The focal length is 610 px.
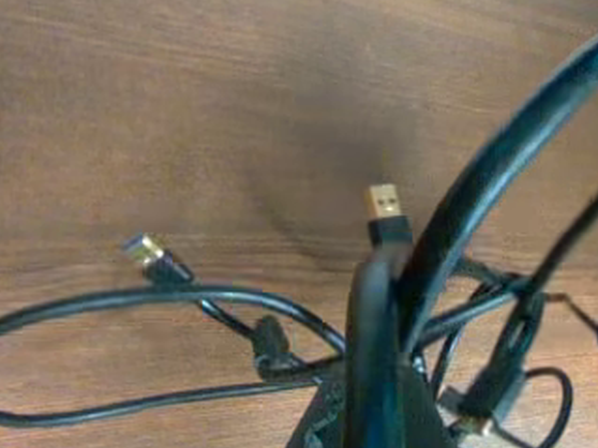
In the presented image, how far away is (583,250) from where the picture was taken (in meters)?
0.599

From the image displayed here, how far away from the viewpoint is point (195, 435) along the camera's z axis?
38.4 cm

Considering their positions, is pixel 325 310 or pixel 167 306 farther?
pixel 325 310

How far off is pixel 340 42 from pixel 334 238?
0.627ft

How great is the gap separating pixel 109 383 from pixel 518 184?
41.2 cm

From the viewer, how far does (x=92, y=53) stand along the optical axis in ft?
1.435

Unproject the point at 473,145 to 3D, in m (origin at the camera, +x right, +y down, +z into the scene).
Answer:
(0.171, -0.077, 0.578)

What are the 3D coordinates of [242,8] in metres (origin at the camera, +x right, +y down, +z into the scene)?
(-0.046, -0.180, 0.509)

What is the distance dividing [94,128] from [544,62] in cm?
51.6

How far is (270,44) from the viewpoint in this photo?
0.509 m

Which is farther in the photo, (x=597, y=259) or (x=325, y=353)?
(x=597, y=259)

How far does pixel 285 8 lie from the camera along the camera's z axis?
530 mm

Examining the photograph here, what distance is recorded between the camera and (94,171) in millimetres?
411

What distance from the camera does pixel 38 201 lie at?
390mm

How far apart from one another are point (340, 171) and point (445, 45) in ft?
0.719

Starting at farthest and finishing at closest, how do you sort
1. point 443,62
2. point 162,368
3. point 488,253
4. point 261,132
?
point 443,62
point 488,253
point 261,132
point 162,368

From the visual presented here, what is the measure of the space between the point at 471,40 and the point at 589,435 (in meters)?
0.411

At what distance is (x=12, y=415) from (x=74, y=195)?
0.129 m

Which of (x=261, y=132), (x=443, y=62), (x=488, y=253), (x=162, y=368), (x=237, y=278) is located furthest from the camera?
(x=443, y=62)

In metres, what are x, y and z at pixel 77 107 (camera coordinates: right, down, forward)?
(-0.144, -0.077, 0.420)

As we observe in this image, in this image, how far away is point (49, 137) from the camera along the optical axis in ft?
1.330

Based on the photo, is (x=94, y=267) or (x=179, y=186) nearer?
(x=94, y=267)

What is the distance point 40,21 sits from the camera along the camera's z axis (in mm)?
428
